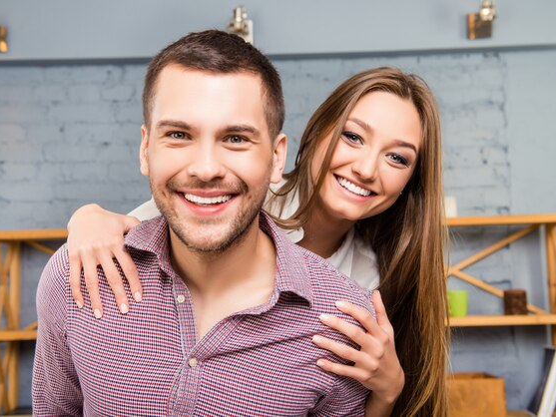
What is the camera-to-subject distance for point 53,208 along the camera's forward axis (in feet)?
9.97

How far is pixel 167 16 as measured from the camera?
3.03 metres

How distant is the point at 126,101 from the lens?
306cm

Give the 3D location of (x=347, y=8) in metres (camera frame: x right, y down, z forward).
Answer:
(0.33, -0.95, 3.03)

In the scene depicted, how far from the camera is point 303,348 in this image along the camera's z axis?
47.1 inches

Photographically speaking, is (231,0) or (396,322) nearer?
(396,322)

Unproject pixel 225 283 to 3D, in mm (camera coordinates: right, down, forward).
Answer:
(-103, 147, 1253)

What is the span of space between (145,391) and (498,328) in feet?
7.24

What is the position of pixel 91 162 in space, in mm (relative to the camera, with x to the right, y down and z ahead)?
(-885, -220, 3038)

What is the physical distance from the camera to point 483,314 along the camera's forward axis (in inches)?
116

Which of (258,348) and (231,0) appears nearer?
(258,348)

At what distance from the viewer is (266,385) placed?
3.86ft

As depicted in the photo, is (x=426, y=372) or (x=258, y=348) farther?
(x=426, y=372)

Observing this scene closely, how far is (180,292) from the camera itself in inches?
47.2

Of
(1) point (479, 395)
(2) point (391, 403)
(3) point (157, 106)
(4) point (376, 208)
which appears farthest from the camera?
(1) point (479, 395)

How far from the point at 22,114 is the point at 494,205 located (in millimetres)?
2285

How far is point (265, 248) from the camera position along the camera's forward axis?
1.34m

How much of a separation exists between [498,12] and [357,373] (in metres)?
2.32

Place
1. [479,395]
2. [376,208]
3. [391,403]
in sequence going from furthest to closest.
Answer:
[479,395] → [376,208] → [391,403]

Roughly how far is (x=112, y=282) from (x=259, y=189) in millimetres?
330

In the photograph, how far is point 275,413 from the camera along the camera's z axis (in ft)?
3.88

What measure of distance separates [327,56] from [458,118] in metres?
0.68

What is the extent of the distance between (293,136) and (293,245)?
1.72 m
